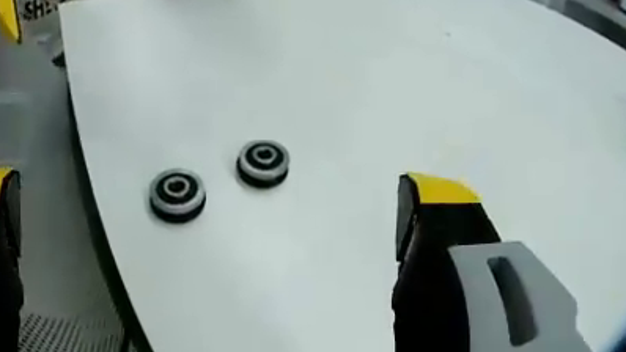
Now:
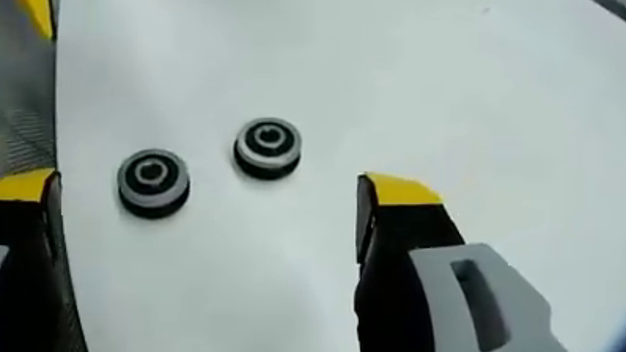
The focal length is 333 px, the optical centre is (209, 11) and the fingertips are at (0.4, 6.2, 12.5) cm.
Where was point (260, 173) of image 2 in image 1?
[258, 183]
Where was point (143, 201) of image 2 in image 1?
[171, 209]
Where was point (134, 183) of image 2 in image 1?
[163, 195]
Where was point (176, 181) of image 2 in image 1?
[196, 193]
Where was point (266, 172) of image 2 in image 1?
[263, 182]
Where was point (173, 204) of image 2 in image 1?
[194, 211]
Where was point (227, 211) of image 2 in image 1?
[235, 215]
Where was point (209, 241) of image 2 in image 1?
[224, 241]
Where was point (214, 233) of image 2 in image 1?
[227, 234]
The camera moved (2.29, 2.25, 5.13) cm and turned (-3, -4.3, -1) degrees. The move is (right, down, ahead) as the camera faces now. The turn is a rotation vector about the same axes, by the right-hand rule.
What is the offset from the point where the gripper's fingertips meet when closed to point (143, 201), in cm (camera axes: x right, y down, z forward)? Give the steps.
Match in image 1: (171, 209)
Lens distortion: significant, but it mostly cancels in the depth
Corrected for the turn = (171, 209) rotated by (3, 4.3, 1) degrees = (194, 185)
Parallax in x = 194 - 143 = 51 px
Pixels from centre = 194 - 209 = -15 px
Depth = (focal length × move right - pixels from centre × move ahead) / parallax = (333 × 2.29 - (-15) × 5.13) / 51 = (762.57 - (-76.95)) / 51 = 839.52 / 51 = 16.5 cm
Right of the camera ≈ -3.7 cm
Down from the camera ≈ 10.9 cm
Offset = (right, down, depth) - fingertips = (-3.7, 10.9, 16.5) - (0.4, 6.2, 12.5) = (-4.1, 4.7, 4.0) cm
Would closing now pinch that exact spot? no
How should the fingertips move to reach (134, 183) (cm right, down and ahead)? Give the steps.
Match in image 1: (163, 195)
Lens distortion: significant, but it mostly cancels in the depth
Corrected for the turn = (163, 195) rotated by (3, 4.3, 1) degrees = (186, 171)
Parallax in x = 186 - 134 = 52 px
Pixels from centre = 186 - 209 = -23 px
Depth = (focal length × move right - pixels from centre × move ahead) / parallax = (333 × 2.29 - (-23) × 5.13) / 52 = (762.57 - (-117.99)) / 52 = 880.56 / 52 = 16.9 cm
Right of the camera ≈ -4.3 cm
Down from the camera ≈ 9.8 cm
Offset = (right, down, depth) - fingertips = (-4.3, 9.8, 16.9) - (0.4, 6.2, 12.5) = (-4.7, 3.6, 4.4) cm
Would closing now pinch that exact spot? no
